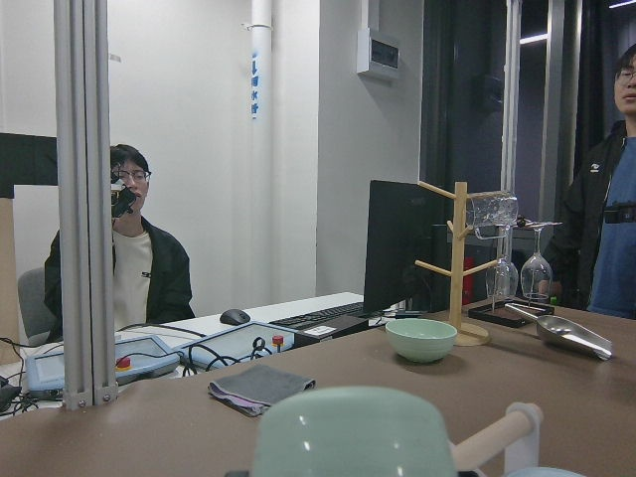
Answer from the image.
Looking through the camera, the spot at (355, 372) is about 81 centimetres away.
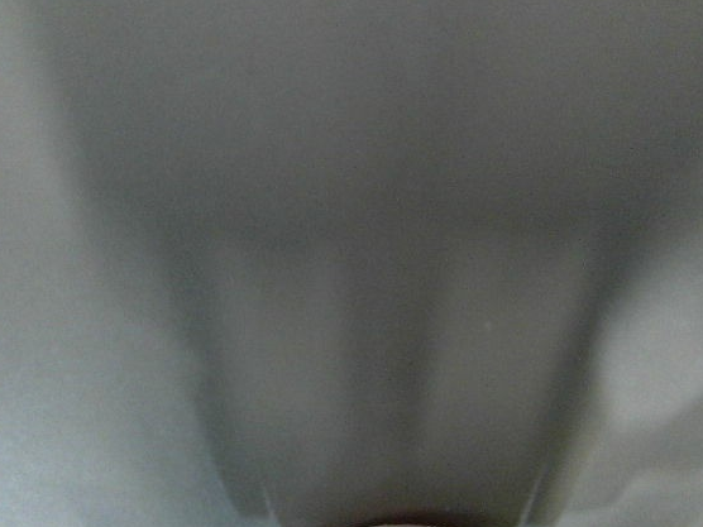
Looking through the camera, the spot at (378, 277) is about 9 centimetres away.
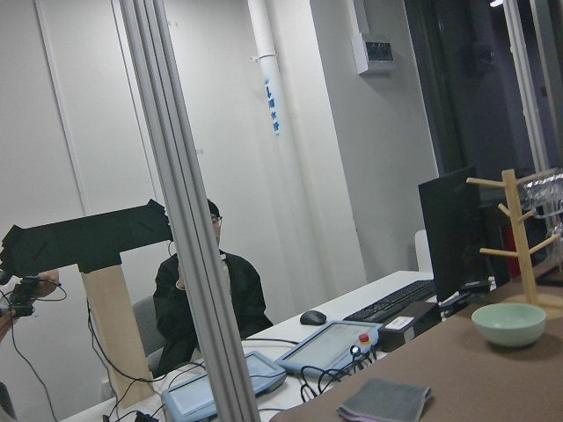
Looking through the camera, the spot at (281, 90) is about 277 centimetres away.
